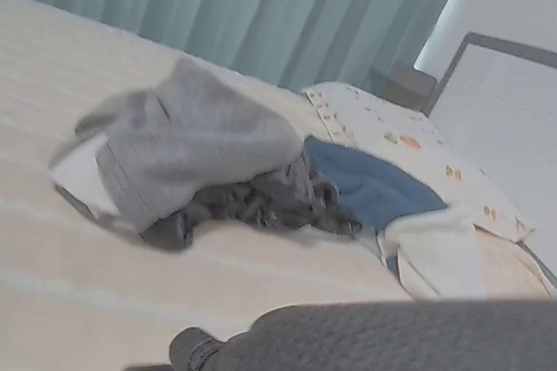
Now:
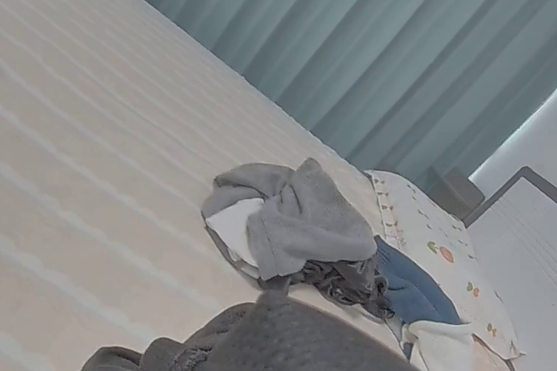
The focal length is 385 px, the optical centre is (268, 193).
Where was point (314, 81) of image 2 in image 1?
[218, 17]
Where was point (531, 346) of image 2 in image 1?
[539, 219]
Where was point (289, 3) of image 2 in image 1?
out of view
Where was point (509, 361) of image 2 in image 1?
[522, 242]
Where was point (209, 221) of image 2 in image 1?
[55, 176]
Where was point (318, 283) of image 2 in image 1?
[239, 214]
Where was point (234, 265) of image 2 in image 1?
[101, 224]
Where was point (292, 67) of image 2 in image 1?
[189, 9]
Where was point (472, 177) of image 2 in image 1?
[417, 64]
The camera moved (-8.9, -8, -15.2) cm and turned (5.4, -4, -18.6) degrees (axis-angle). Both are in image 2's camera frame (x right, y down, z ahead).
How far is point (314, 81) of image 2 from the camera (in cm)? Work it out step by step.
In image 1: (218, 17)
Lens distortion: too large to triangulate
Estimated depth ≈ 161.9 cm
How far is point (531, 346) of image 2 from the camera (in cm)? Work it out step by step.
In image 1: (539, 219)
Lens distortion: too large to triangulate
Estimated depth ≈ 82.0 cm
